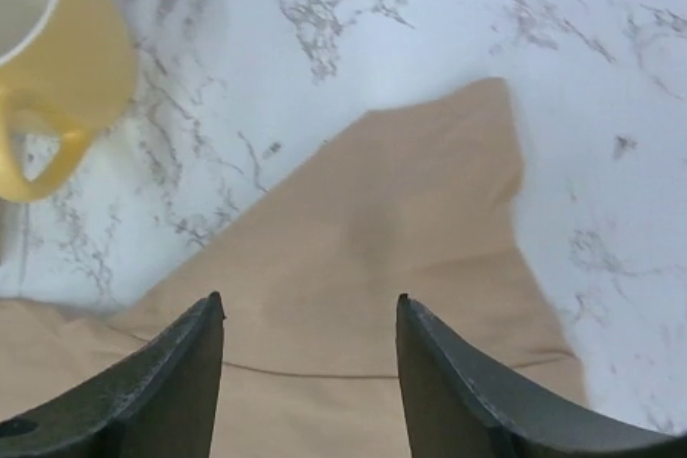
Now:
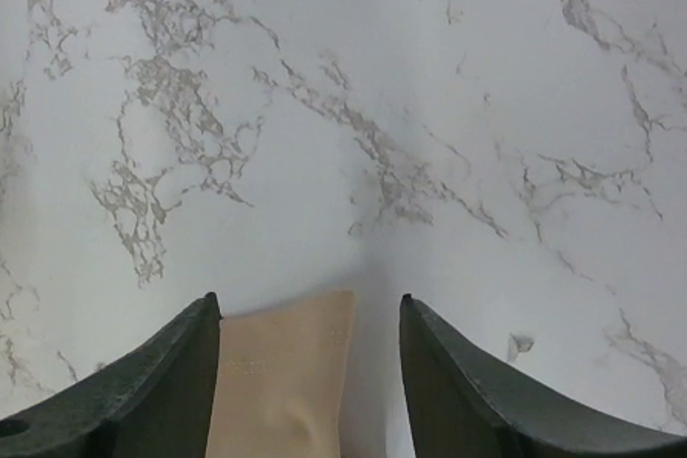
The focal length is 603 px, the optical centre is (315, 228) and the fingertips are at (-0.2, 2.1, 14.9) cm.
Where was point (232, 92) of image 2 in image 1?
out of view
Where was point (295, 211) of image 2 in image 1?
[448, 33]
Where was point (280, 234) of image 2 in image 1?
[435, 49]
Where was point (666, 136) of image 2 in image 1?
out of view
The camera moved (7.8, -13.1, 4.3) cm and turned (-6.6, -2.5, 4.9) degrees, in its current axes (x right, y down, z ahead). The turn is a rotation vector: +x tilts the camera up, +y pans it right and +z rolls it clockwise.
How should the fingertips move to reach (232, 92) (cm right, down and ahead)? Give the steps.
Match in image 1: out of view, so can't triangulate
Estimated depth ≈ 24.5 cm
Right of the camera = (x − centre x) × depth ÷ focal length = (232 − 315) × 24.5 ÷ 603 = -3.4 cm
Down from the camera = (y − centre y) × depth ÷ focal length = (92 − 228) × 24.5 ÷ 603 = -5.5 cm
From the fingertips = (right, down, depth) − fingertips = (-3.4, -5.5, 24.5) − (-0.2, 2.1, 14.9) = (-3.2, -7.6, 9.6) cm
Between the fingers? no
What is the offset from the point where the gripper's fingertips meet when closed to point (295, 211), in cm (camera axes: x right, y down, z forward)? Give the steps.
Match in image 1: (448, 33)
Lens distortion: small
Corrected for the turn = (448, 33) rotated by (6.6, 2.5, -4.9) degrees = (462, -62)
Shift in y = -62 − 211 = -273 px
Pixels from centre = -62 − 228 = -290 px
Depth = (focal length × move down − pixels from centre × move ahead) ÷ shift = (603 × (-13.1) − (-290) × 4.3) ÷ (-273) = (-7899.3 − (-1247)) ÷ (-273) = -6652.3 ÷ (-273) = 24.4 cm
Right of the camera = (x − centre x) × depth ÷ focal length = (295 − 315) × 24.4 ÷ 603 = -0.8 cm
Down from the camera = (y − centre y) × depth ÷ focal length = (211 − 228) × 24.4 ÷ 603 = -0.7 cm
From the fingertips = (right, down, depth) − fingertips = (-0.8, -0.7, 24.4) − (-0.2, 2.1, 14.9) = (-0.6, -2.8, 9.5) cm
Between the fingers? no
